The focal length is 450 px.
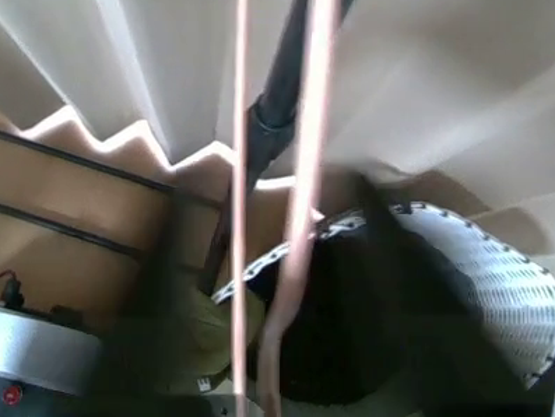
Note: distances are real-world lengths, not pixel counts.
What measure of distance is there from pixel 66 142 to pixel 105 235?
0.755 ft

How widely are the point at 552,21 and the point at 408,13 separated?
11.4 cm

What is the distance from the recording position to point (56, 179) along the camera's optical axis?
3.205ft

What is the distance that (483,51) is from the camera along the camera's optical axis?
0.439m

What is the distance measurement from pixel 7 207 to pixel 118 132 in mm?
292

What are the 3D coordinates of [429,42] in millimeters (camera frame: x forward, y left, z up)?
(447, -147, 161)

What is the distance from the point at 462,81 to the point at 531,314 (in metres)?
0.424

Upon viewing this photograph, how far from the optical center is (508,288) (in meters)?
0.759

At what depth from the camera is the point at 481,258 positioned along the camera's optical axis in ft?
2.464

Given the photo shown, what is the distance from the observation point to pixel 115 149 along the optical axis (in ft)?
3.292

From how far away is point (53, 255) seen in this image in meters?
0.960

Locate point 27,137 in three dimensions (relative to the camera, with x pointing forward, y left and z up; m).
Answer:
(0.972, 0.560, 0.158)

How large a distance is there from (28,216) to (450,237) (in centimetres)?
84.7

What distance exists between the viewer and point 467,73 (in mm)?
477

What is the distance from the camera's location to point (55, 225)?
96.6cm

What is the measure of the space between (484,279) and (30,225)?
2.974 ft

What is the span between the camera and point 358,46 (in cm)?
48.8

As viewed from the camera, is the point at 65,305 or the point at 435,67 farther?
the point at 65,305

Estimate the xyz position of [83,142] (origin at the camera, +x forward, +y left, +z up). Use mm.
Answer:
(992, 438, 150)
